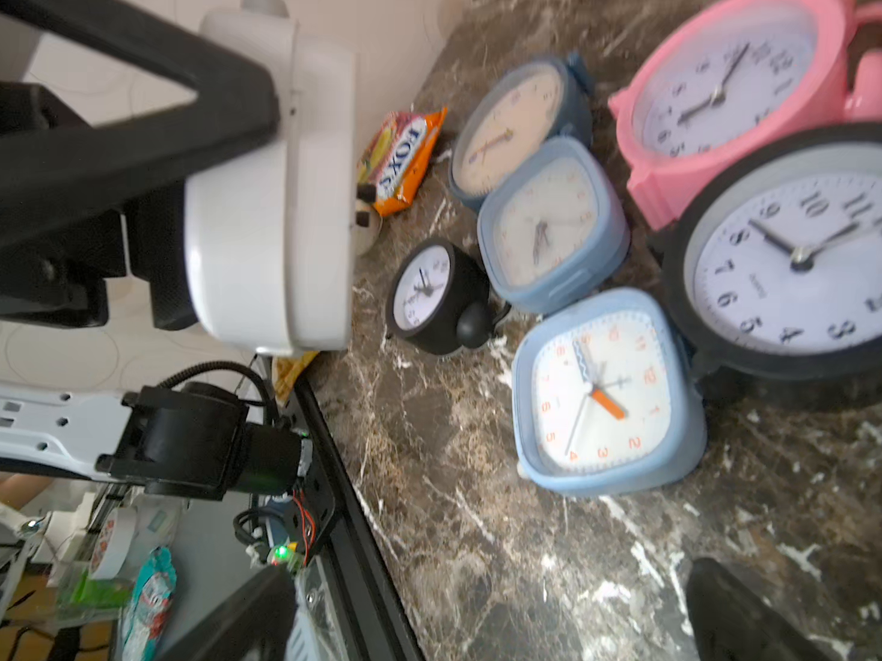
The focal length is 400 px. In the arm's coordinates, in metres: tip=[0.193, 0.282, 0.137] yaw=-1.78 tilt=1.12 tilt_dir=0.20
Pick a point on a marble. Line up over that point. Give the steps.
Marble: at (878, 509)
Spot straight below the gripper: (673, 590)
Error right in the picture ≈ 0.079 m
Error up in the picture ≈ 0.024 m
Picture right, in the arm's axes = (cos(yaw), sin(yaw)) = (cos(-1.78), sin(-1.78)) = (-0.208, -0.978)
Picture up, in the arm's axes = (-sin(yaw), cos(yaw)) = (0.978, -0.208)
Move = error right × picture right + error up × picture up = 0.079 × (-0.208, -0.978) + 0.024 × (0.978, -0.208) = (0.007, -0.082) m
New position = tip + move = (0.193, 0.282) + (0.007, -0.082) = (0.200, 0.200) m
Distance to move = √(0.007² + (-0.082)²) = 0.082 m
Lined up before the move (within 0.02 m)? 0.082 ≥ 0.02, so no
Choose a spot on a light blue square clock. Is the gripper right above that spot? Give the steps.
Light blue square clock: at (605, 399)
Spot straight below the gripper: (673, 590)
Error right in the picture ≈ -0.006 m
Error up in the picture ≈ 0.077 m
Picture right, in the arm's axes = (cos(yaw), sin(yaw)) = (cos(-1.78), sin(-1.78)) = (-0.208, -0.978)
Picture up, in the arm's axes = (-sin(yaw), cos(yaw)) = (0.978, -0.208)
Move = error right × picture right + error up × picture up = -0.006 × (-0.208, -0.978) + 0.077 × (0.978, -0.208) = (0.077, -0.010) m
New position = tip + move = (0.193, 0.282) + (0.077, -0.010) = (0.270, 0.272) m
Distance to move = √(0.077² + (-0.010)²) = 0.078 m
Lined up (within 0.02 m)? 0.078 ≥ 0.02, so no
